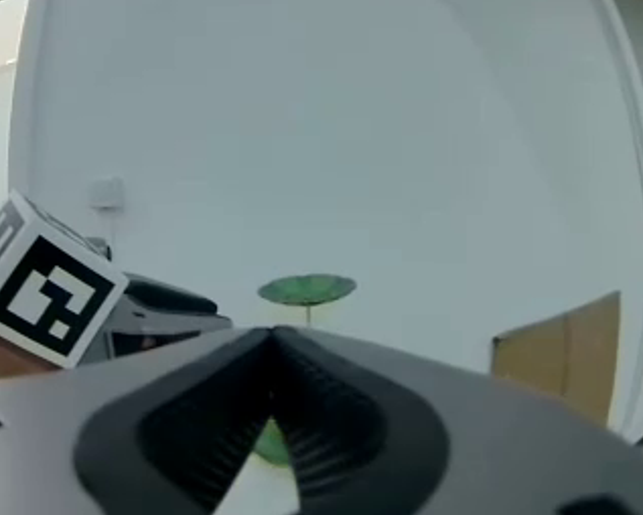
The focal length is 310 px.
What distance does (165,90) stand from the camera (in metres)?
0.687

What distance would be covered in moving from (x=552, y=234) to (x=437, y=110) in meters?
0.561

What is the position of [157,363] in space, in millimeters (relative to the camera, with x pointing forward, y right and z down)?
(76, -42, 30)

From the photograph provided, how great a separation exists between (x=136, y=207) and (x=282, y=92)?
1.698 ft

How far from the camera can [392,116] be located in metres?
0.783

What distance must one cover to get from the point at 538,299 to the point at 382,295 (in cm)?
54.4

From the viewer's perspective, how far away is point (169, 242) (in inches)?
30.11

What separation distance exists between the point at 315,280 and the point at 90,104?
2.661 feet

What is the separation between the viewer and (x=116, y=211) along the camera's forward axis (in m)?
0.732

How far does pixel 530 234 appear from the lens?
35.35 inches

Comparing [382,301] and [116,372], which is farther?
[382,301]

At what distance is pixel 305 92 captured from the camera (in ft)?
2.430

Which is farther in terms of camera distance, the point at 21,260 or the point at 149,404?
the point at 21,260

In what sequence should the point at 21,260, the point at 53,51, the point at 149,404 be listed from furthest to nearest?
1. the point at 53,51
2. the point at 21,260
3. the point at 149,404

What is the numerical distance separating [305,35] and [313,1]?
128mm

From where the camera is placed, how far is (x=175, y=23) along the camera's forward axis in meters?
0.650

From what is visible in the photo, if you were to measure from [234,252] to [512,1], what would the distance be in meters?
1.284

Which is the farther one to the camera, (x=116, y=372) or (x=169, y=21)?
(x=169, y=21)

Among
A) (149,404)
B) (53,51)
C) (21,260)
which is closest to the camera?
(149,404)

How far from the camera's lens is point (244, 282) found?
2.644 ft

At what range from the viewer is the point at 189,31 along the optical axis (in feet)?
2.170

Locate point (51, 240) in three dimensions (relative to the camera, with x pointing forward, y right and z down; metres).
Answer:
(0.121, -0.134, -0.001)

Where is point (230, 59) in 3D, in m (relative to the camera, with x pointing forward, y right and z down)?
(0.696, -0.245, -0.537)
